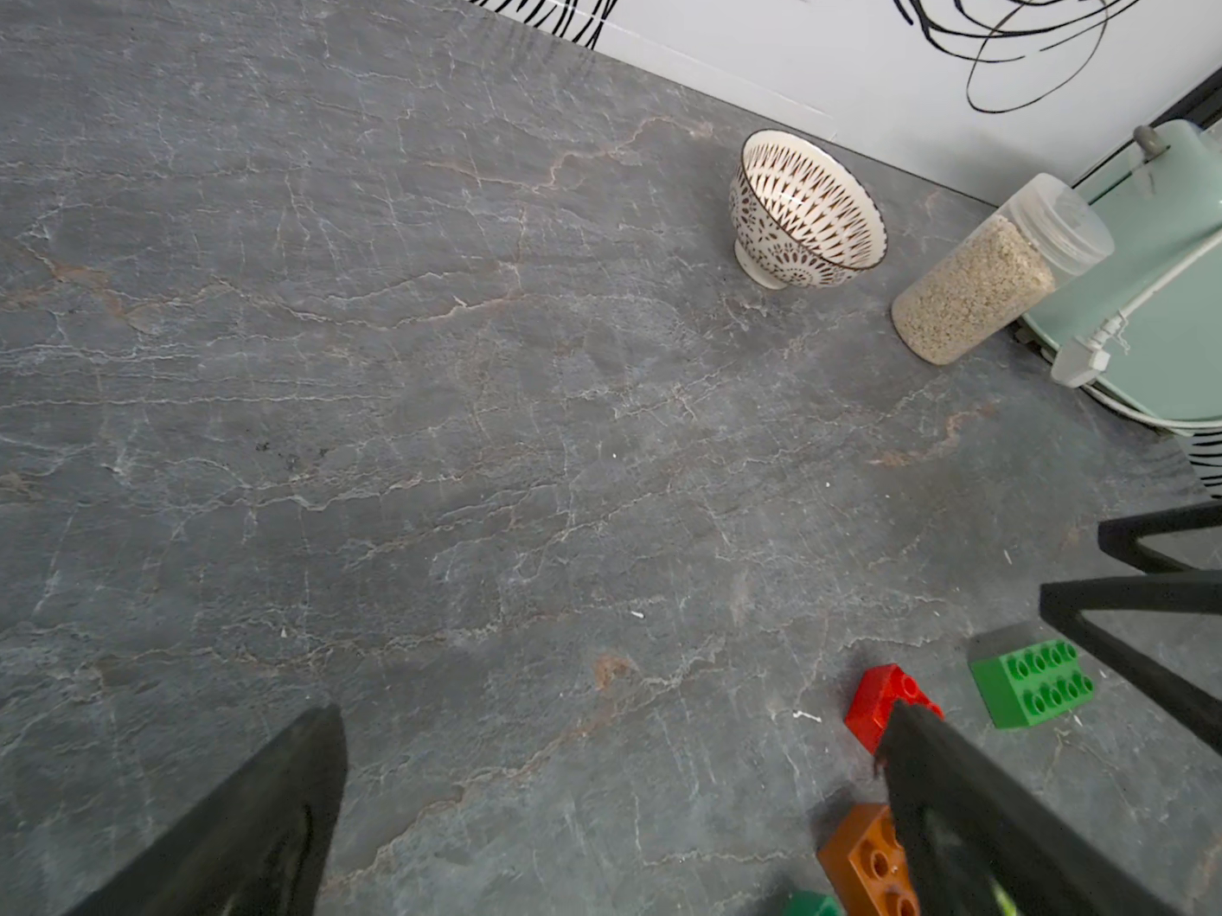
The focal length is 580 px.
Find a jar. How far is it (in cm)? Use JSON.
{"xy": [1045, 236], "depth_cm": 36.2}
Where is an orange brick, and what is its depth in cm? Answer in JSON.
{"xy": [866, 867], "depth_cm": 22.2}
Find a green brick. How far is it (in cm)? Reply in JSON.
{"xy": [1033, 683], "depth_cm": 30.7}
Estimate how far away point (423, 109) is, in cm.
35.3
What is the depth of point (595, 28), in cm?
49.2
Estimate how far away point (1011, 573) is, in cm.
37.1
